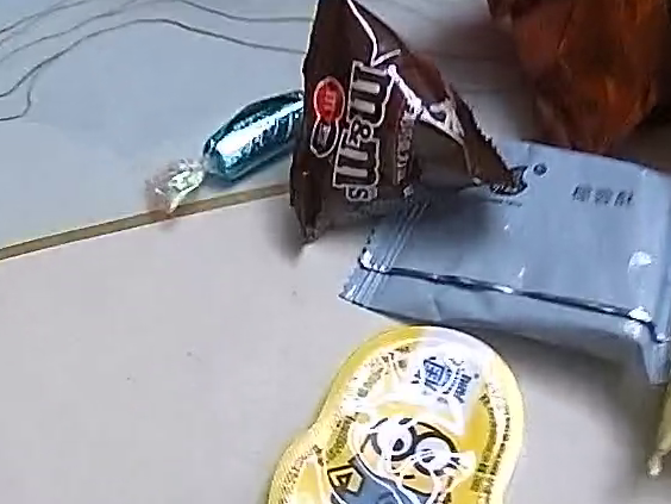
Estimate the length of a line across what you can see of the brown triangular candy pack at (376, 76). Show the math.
Physical span ≈ 5.2 cm
Edges: (359, 3), (407, 203)
Span in pixels = √((407 - 359)² + (203 - 3)²) = 206 px
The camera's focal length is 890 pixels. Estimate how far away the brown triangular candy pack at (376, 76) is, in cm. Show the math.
Distance = focal length × physical span / span in pixels = 890 × 5.2 / 206 = 22.5 cm
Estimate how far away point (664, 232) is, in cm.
21.8
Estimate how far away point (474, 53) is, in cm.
27.1
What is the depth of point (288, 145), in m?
0.247
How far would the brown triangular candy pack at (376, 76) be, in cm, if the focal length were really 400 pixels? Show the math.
Distance = focal length × physical span / span in pixels = 400 × 5.2 / 206 = 10.1 cm
